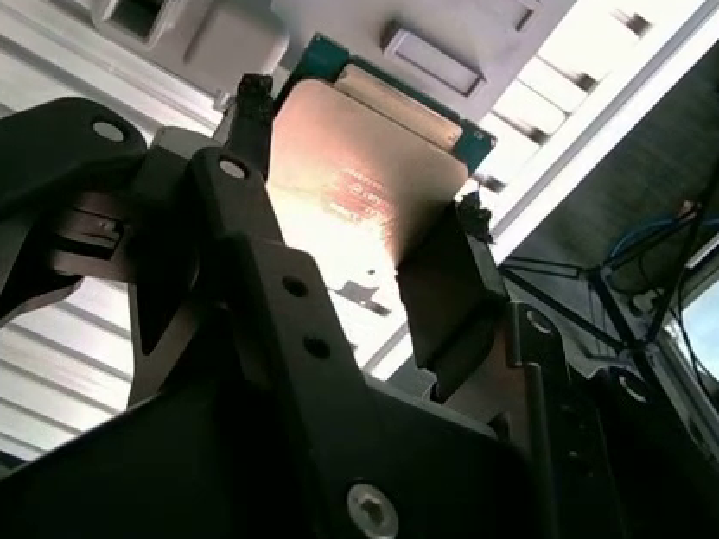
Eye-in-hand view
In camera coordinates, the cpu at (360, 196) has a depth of 14.6 centimetres.
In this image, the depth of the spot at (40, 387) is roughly 52.0 centimetres.
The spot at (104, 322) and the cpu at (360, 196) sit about 38.7 centimetres from each other.
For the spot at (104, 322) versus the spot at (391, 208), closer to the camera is the spot at (391, 208).
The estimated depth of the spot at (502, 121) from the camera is 40.7 centimetres.
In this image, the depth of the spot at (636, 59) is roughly 38.8 centimetres.
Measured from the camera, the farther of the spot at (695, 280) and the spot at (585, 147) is the spot at (695, 280).
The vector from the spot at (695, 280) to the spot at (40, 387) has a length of 126.8 centimetres.
